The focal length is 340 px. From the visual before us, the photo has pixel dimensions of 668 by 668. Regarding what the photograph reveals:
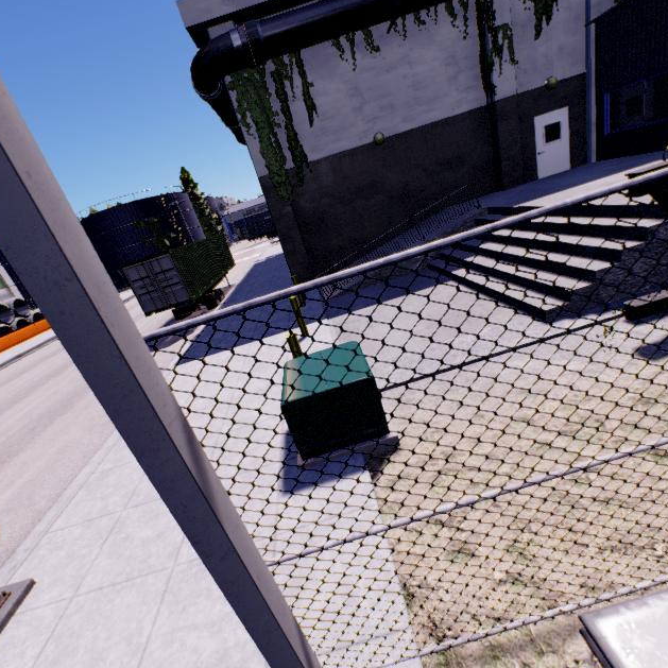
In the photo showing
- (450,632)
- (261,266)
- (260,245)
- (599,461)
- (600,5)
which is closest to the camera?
(599,461)

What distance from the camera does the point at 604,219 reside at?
7508mm

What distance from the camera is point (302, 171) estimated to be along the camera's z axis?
14.3 metres

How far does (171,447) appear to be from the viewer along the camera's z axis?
1.38 metres

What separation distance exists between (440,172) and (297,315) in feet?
52.1

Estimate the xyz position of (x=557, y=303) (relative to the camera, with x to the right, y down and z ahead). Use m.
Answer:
(4.40, -0.61, 6.76)

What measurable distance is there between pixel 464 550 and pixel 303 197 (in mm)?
14217

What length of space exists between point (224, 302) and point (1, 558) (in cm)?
1395

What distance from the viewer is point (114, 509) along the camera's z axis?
5192 millimetres

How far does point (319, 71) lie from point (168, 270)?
10.1 m

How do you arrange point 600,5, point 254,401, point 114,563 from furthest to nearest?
point 600,5, point 254,401, point 114,563

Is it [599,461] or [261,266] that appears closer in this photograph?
[599,461]

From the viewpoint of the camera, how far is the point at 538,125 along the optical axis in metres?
14.5

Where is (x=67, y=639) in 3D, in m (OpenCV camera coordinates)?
(-2.78, 3.19, 3.49)

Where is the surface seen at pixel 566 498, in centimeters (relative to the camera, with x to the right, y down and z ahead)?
(240, 170, 352)

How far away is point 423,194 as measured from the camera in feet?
50.0

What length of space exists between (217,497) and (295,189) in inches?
583

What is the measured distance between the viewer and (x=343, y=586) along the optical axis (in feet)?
10.5

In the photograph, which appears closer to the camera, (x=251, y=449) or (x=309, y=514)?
(x=309, y=514)

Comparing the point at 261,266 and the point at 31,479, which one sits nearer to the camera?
the point at 31,479

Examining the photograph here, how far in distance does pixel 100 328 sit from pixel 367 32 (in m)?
16.5

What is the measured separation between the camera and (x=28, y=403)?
41.6ft

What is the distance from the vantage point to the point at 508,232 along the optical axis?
10.2 m
